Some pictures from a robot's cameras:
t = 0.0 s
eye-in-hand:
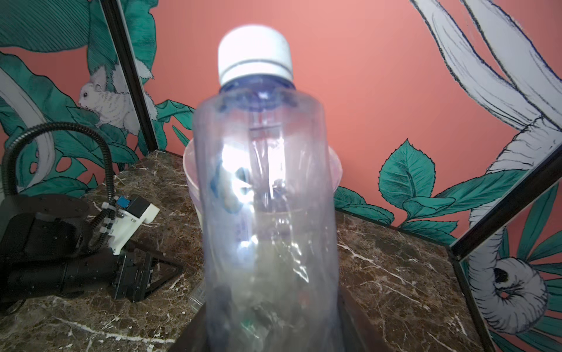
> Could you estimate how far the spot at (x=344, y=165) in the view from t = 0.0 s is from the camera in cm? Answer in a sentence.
The spot at (x=344, y=165) in the view from t = 0.0 s has a depth from the camera of 64.0 cm.
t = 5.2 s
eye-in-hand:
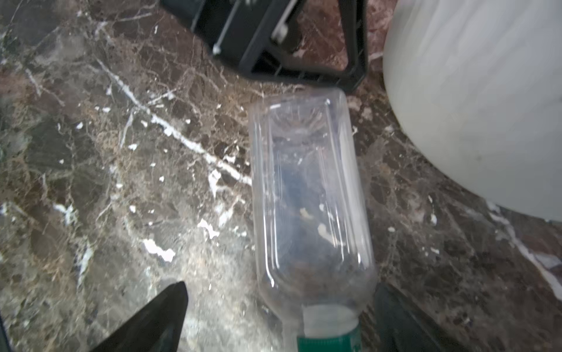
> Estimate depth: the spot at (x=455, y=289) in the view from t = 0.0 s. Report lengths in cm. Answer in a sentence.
The spot at (x=455, y=289) in the view from t = 0.0 s lies at roughly 51.8 cm from the camera.
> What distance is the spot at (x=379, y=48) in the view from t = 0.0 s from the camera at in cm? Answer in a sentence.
The spot at (x=379, y=48) in the view from t = 0.0 s appears at a camera distance of 46.1 cm.
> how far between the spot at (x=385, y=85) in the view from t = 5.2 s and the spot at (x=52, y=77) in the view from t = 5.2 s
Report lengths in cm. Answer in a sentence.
As the crow flies, the spot at (x=385, y=85) in the view from t = 5.2 s to the spot at (x=52, y=77) in the view from t = 5.2 s is 34.4 cm.
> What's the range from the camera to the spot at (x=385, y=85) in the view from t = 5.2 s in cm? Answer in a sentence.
The distance from the camera to the spot at (x=385, y=85) in the view from t = 5.2 s is 15.6 cm.
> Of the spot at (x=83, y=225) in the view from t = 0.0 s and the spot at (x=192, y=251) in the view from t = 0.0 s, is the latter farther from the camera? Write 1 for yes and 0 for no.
1
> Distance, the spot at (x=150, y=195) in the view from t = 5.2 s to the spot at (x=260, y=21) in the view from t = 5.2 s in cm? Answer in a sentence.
The Euclidean distance from the spot at (x=150, y=195) in the view from t = 5.2 s to the spot at (x=260, y=21) in the view from t = 5.2 s measures 16.0 cm.
